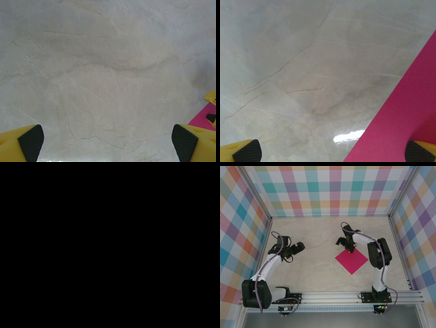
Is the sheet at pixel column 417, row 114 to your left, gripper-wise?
no

